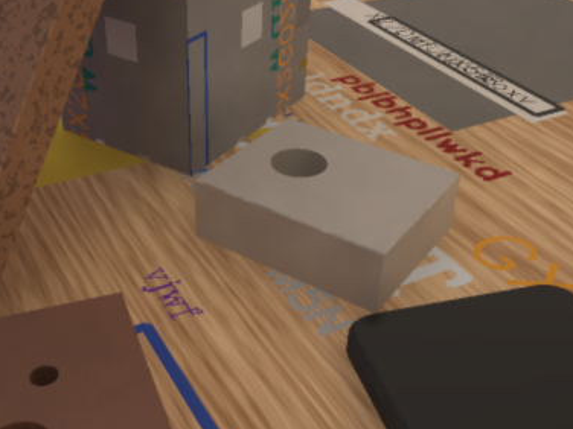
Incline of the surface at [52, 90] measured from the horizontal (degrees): 90
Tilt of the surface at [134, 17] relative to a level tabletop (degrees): 90
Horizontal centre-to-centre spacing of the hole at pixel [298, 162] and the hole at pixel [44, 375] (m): 0.113
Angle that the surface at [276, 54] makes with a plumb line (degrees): 0
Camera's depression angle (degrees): 34
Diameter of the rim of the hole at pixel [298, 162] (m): 0.019
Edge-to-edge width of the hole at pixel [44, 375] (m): 0.006
